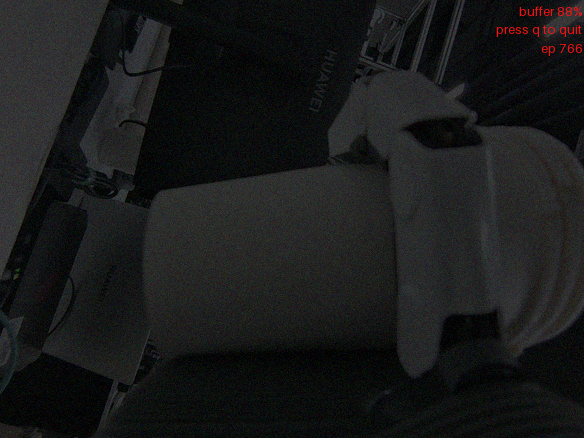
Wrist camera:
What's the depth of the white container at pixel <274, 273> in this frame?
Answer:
104 millimetres.
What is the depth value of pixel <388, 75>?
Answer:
109 millimetres.
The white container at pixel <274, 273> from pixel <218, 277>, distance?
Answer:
14 millimetres.
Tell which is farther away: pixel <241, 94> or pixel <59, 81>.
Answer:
Pixel <241, 94>.
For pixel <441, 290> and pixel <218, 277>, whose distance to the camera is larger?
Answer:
Pixel <218, 277>.
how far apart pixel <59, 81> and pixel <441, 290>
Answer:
489 millimetres.
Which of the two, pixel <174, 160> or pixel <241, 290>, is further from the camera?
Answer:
Pixel <174, 160>.
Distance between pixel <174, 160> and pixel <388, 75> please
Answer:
671 millimetres.
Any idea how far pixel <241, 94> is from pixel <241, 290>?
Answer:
658 millimetres.
